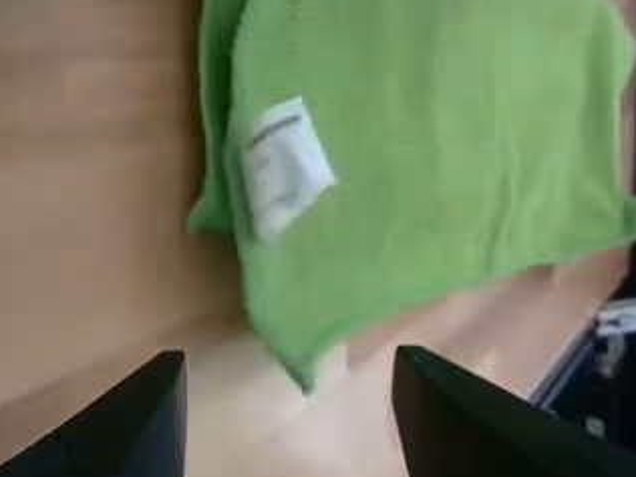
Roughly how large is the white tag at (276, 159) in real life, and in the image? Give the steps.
Physical size ~ 2.6 cm
Opposite edges: (260, 117), (299, 216)
Apparent size = sqrt((299 - 260)**2 + (216 - 117)**2) = 106 px
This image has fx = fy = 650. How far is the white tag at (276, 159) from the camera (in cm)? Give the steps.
Distance = focal length * physical size / apparent size = 650 * 2.6 / 106 = 15.9 cm
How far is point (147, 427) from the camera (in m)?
0.076
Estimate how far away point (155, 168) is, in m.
0.147
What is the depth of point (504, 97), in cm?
29.3
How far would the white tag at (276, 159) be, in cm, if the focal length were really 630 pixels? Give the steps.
Distance = focal length * physical size / apparent size = 630 * 2.6 / 106 = 15.5 cm
